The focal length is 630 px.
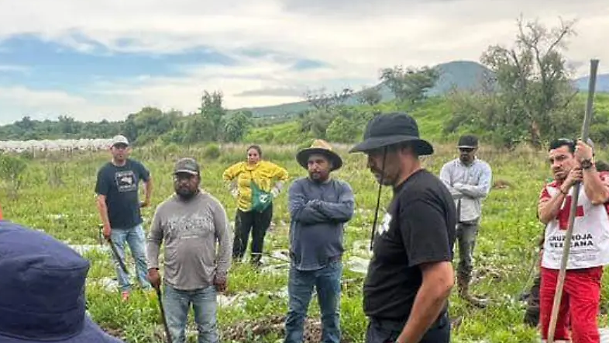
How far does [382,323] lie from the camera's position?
2.95m

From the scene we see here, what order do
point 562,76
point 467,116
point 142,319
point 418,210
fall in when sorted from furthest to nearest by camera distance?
point 467,116 > point 562,76 > point 142,319 > point 418,210

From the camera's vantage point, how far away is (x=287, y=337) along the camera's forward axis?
199 inches

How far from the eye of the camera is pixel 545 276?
499 centimetres

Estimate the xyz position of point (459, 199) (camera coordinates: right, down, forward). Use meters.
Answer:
(1.64, 0.35, 7.34)

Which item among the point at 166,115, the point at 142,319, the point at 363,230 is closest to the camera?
the point at 142,319

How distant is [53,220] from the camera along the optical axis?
11639mm

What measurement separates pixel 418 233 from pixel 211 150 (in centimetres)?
2584

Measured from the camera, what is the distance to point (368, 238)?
1015 centimetres

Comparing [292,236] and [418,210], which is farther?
[292,236]

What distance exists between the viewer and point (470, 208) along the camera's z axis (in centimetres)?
729

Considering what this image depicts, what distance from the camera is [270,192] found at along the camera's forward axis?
7.76 m

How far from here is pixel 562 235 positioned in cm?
493

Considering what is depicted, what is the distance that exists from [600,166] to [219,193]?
1099cm

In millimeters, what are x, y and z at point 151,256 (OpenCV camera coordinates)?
(-1227, 675, 4869)

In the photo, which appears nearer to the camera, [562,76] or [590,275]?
[590,275]

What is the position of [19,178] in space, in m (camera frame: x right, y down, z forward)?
(-8.32, 0.16, 17.55)

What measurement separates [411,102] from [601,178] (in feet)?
165

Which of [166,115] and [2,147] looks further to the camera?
[166,115]

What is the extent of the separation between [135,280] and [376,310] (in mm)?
4854

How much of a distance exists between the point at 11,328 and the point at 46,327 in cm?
6

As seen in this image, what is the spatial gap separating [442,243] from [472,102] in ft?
119

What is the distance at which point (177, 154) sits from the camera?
3011 centimetres
